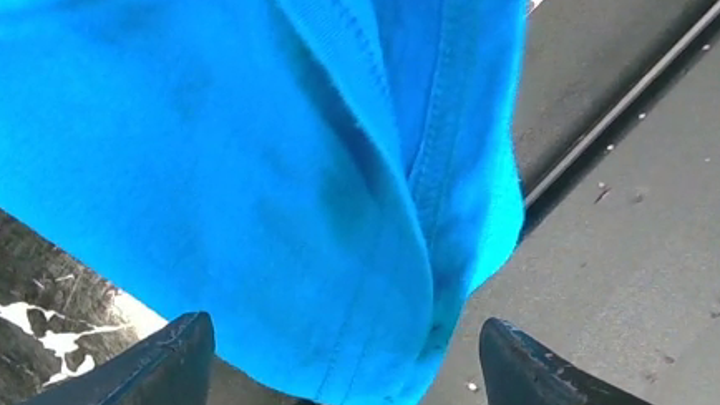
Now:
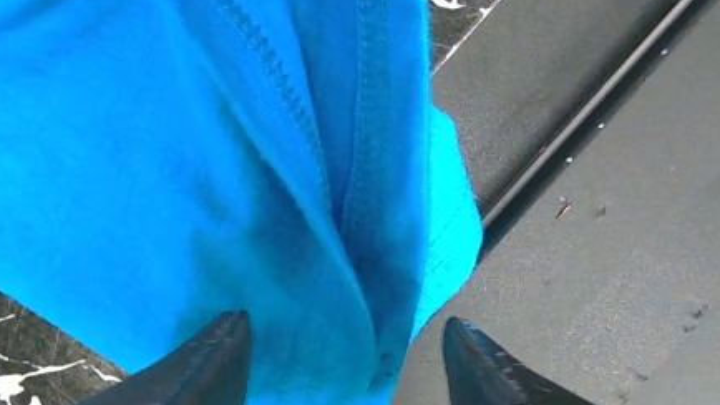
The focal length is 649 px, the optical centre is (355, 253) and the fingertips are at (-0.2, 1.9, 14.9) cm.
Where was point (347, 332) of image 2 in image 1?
[403, 302]
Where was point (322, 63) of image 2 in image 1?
[396, 44]
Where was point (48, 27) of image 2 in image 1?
out of view
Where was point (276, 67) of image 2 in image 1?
[364, 44]
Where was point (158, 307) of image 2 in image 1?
[217, 273]
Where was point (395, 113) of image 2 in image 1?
[477, 91]
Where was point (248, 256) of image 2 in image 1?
[313, 225]
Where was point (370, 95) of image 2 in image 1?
[450, 74]
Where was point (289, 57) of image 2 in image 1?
[371, 36]
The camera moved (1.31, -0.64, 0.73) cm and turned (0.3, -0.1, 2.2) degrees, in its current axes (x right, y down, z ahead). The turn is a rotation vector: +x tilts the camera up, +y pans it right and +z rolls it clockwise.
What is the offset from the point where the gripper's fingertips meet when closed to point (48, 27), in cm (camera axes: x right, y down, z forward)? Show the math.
Same point in image 1: out of view, so can't triangulate
Estimated depth ≈ 14.9 cm
Right of the camera = (x − centre x) × depth / focal length = (48 − 355) × 14.9 / 649 = -7.0 cm
Down from the camera = (y − centre y) × depth / focal length = (27 − 253) × 14.9 / 649 = -5.2 cm
From the fingertips = (right, down, depth) − fingertips = (-7.0, -5.2, 14.9) − (-0.2, 1.9, 14.9) = (-6.8, -7.1, 0.0) cm
Between the fingers? no
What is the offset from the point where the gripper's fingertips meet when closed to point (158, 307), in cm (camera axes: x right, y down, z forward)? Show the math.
Same point in image 1: (217, 273)
Lens distortion: small
With the camera's turn undone = (217, 273) rotated by (-0.3, 0.1, -2.2) degrees = (219, 282)
Shift in x = 219 − 158 = 61 px
Pixels from centre = 219 − 355 = -136 px
Depth = (focal length × move right − pixels from centre × move ahead) / shift = (649 × 1.31 − (-136) × 0.73) / 61 = (850.19 − (-99.28)) / 61 = 949.47 / 61 = 15.6 cm
Right of the camera = (x − centre x) × depth / focal length = (158 − 355) × 15.6 / 649 = -4.7 cm
Down from the camera = (y − centre y) × depth / focal length = (307 − 253) × 15.6 / 649 = 1.3 cm
From the fingertips = (right, down, depth) − fingertips = (-4.7, 1.3, 15.6) − (-0.2, 1.9, 14.9) = (-4.5, -0.6, 0.7) cm
Between the fingers? maybe
